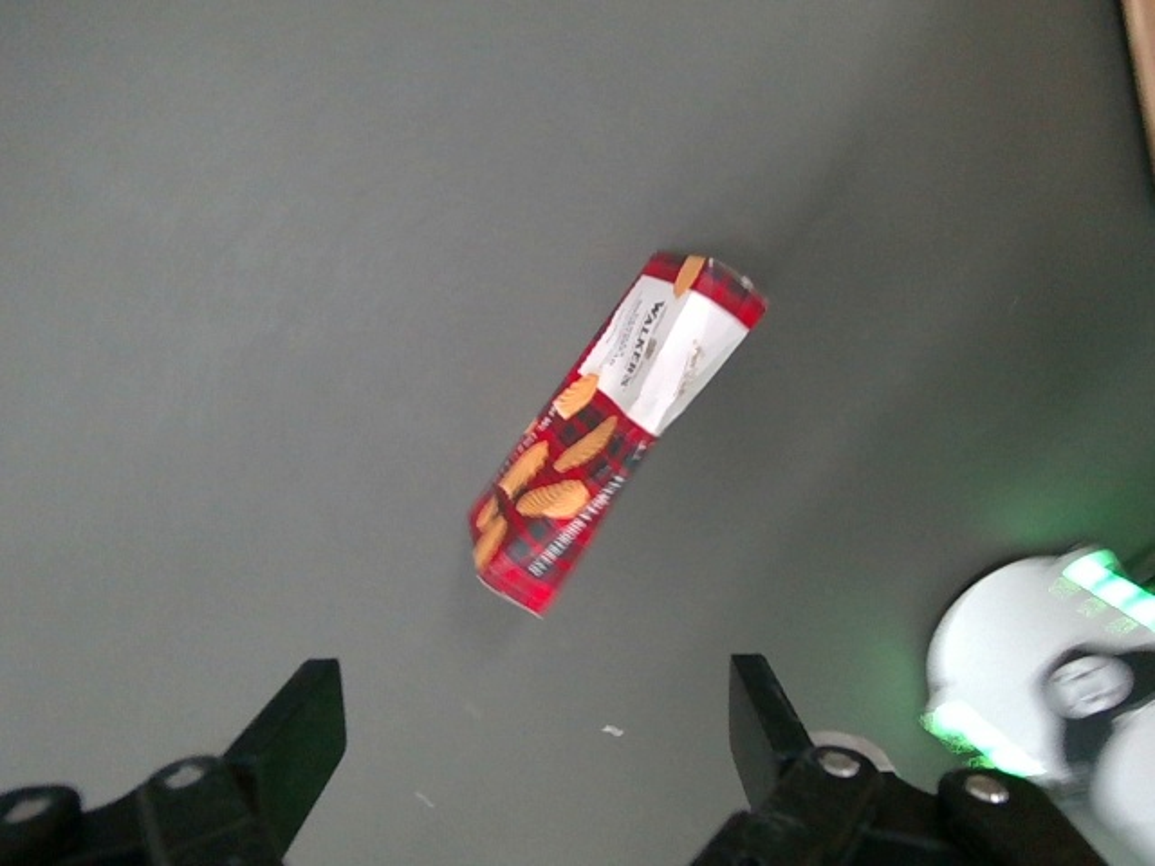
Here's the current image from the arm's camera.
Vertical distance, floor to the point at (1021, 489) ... 0.0cm
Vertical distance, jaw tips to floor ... 29.7cm
